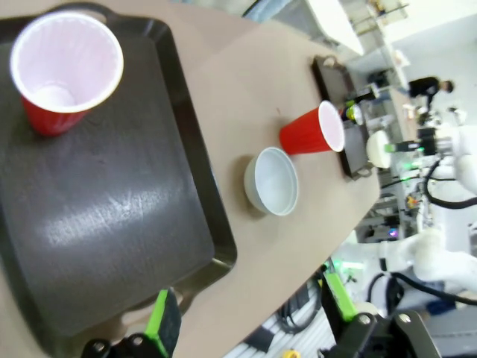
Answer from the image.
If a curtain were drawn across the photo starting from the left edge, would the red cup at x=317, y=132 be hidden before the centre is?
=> no
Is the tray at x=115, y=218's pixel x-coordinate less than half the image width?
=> yes
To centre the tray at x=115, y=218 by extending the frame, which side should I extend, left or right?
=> left
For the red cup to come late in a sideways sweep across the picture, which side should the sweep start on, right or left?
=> left
